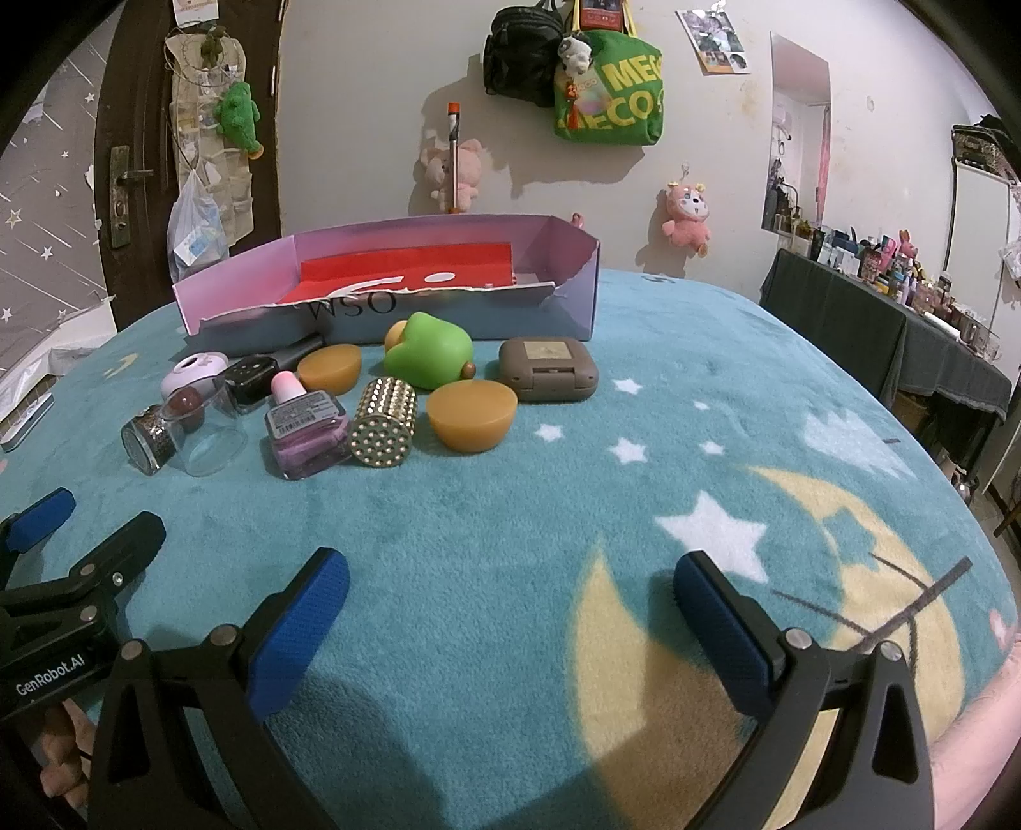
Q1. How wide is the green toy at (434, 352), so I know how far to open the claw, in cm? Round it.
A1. 4

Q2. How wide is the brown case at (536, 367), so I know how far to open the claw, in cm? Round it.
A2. 5

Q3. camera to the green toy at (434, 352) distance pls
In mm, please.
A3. 182

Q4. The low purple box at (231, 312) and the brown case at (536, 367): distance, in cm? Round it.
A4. 21

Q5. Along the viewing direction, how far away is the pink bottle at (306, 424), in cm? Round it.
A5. 14

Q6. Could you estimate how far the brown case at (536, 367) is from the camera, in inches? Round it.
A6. 7

